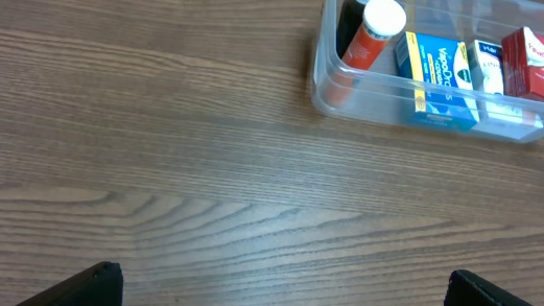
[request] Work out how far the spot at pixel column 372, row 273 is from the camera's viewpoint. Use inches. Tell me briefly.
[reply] Around 13.2 in.
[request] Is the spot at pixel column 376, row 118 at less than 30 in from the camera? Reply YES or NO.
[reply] YES.
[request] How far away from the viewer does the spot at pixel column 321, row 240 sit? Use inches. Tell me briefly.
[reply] The spot at pixel column 321, row 240 sits about 13.3 in away.
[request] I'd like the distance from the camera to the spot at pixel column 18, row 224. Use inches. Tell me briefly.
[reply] 11.8 in.
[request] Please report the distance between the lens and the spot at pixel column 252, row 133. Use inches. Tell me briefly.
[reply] Maybe 14.4 in.
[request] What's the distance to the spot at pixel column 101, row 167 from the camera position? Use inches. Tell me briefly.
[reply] Maybe 12.9 in.
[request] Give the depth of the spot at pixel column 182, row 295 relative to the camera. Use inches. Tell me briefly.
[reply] Approximately 11.9 in.
